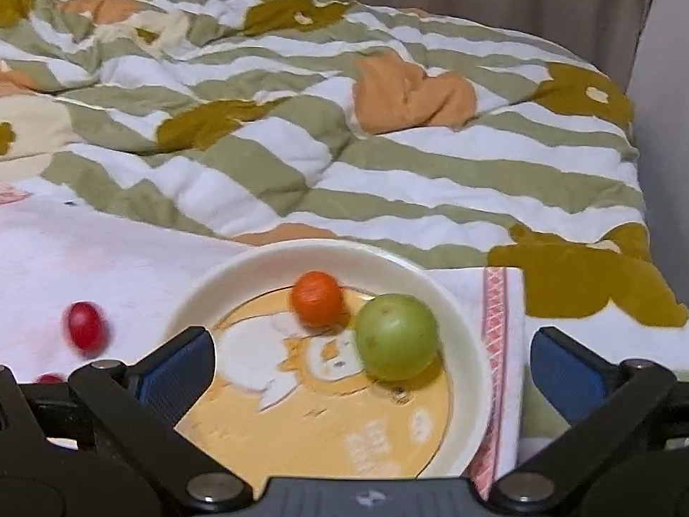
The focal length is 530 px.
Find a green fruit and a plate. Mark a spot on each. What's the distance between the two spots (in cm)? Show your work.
Green fruit: pixel (397, 347), depth ≈ 29.8 cm
Plate: pixel (461, 331), depth ≈ 32.4 cm
Difference across the image ≈ 4.1 cm
Depth difference = 32.4 − 29.8 = 2.6 cm
Distance = √(difference across the image² + depth difference²) = √(4.1² + 2.6²) = 4.9 cm
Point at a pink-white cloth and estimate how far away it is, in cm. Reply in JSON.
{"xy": [28, 238], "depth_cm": 38.9}
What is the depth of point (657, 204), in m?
1.004
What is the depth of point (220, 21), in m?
1.092
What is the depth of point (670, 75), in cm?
98.1
